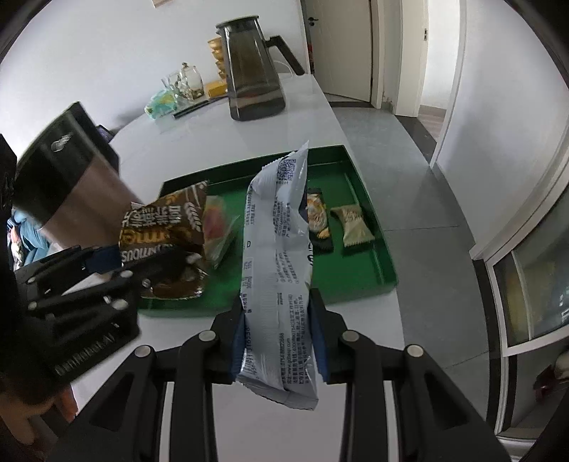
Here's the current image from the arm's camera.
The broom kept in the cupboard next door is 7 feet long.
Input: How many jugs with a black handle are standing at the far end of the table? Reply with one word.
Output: One
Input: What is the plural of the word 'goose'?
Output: The plural of 'goose' is 'geese'.
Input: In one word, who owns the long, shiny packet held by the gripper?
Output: Unknown
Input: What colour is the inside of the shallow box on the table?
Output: The inside of the box is green.
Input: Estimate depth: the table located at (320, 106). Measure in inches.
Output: 17.4
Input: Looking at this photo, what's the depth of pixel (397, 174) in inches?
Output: 50.9
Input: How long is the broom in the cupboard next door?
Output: 7 feet
